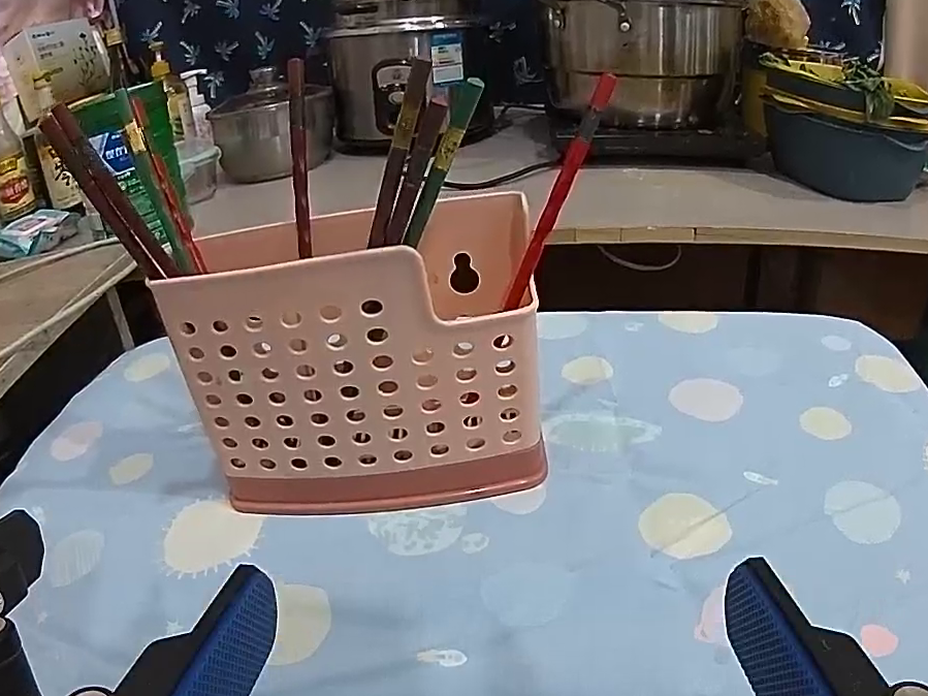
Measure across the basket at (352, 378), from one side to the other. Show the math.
Real span ≈ 15.9 cm
Opposite edges: (333, 214), (373, 510)
Apparent span = √((373 - 333)² + (510 - 214)²) = 299 px
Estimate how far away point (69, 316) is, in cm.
47.1
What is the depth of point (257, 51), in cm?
101.9
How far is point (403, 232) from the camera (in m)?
0.261
